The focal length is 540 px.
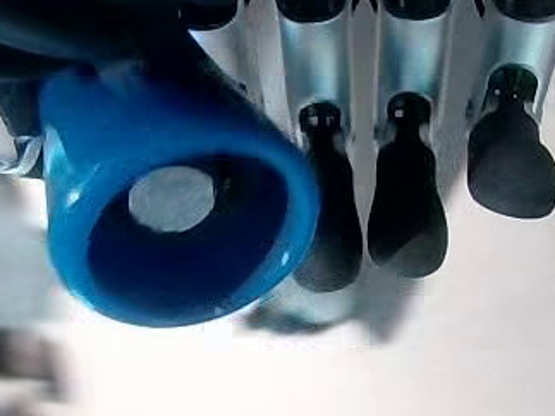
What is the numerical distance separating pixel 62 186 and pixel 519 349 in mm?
500

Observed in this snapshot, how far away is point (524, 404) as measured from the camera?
0.473 m

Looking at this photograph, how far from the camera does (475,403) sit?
512 mm

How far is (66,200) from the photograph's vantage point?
0.070 m

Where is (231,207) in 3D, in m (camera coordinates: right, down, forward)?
(-0.007, 0.000, 0.082)

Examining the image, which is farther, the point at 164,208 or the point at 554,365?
the point at 554,365

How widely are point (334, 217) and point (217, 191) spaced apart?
33 mm

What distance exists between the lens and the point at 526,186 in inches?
4.33

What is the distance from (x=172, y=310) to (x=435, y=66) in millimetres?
97

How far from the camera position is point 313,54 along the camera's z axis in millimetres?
128

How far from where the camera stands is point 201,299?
0.077 meters

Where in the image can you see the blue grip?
[170, 208]

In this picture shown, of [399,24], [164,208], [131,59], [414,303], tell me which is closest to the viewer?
[131,59]

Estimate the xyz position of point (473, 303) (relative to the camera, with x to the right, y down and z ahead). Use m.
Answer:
(0.196, 0.095, 0.517)

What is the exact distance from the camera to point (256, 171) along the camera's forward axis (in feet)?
0.273

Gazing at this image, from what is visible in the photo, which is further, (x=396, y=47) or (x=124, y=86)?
(x=396, y=47)

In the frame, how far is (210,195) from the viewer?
8.6 cm

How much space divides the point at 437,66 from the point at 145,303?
99 millimetres
